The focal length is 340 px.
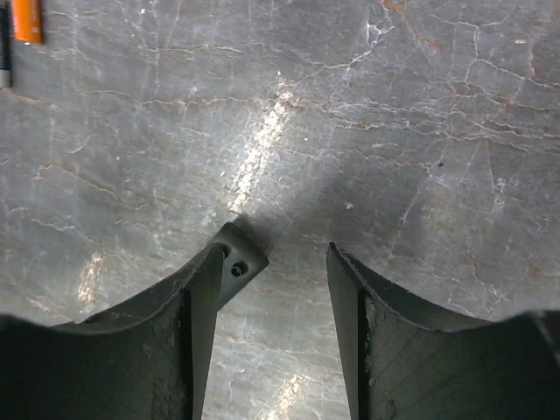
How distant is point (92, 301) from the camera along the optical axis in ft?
0.656

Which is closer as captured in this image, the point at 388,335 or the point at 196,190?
the point at 388,335

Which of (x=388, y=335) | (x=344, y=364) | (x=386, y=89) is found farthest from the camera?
(x=386, y=89)

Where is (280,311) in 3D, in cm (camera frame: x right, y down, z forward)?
(0.1, 4.9, 16.8)

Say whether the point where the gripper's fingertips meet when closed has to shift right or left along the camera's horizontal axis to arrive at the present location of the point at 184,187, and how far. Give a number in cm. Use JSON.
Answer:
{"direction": "left", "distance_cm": 4.3}

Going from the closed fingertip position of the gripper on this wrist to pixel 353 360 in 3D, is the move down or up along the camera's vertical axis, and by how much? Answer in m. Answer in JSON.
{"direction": "down", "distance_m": 0.024}

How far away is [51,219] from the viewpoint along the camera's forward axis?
19.4cm

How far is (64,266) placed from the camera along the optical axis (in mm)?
199

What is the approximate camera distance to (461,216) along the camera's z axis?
13.6cm

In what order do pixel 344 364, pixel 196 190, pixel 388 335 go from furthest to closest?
pixel 196 190, pixel 344 364, pixel 388 335

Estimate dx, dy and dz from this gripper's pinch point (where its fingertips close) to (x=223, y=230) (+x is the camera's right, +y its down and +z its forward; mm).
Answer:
(-23, -9, 10)

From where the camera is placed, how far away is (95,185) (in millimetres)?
180

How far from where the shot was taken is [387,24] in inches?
5.00

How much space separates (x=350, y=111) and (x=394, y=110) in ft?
0.055

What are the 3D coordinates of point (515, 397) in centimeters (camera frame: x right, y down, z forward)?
(2.6, 2.0, 3.7)

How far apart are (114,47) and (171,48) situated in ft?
0.101

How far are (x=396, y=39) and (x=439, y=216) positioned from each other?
71mm

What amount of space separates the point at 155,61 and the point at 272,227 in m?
0.093

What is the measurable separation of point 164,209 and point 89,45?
8.6cm

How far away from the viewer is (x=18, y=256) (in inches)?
8.19

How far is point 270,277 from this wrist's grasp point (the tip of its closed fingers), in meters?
0.021

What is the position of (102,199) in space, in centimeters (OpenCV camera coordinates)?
(-9.3, -0.6, 18.0)

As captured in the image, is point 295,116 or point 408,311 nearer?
point 408,311

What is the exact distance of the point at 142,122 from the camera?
16.4 cm

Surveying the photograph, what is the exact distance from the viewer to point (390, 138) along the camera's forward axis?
13.6cm

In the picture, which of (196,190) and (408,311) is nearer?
(408,311)

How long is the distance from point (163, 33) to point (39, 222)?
0.429 feet
